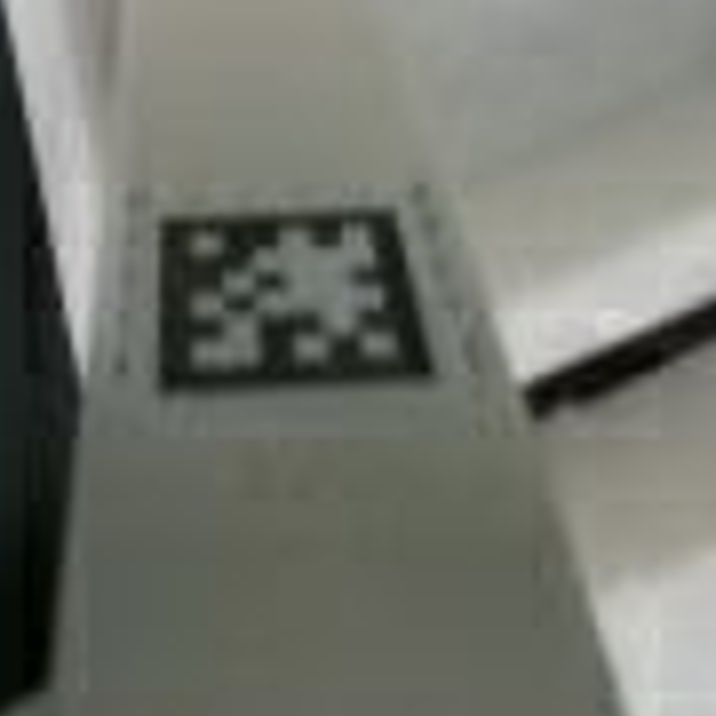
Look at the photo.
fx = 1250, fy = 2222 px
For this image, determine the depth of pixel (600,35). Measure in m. 0.185 metres.
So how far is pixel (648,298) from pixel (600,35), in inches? 1.1 inches.
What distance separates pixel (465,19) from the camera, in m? 0.182 metres.
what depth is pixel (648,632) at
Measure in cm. 17.6 centimetres.
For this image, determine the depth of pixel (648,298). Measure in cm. 16.8 centimetres.
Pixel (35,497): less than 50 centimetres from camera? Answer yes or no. Yes.
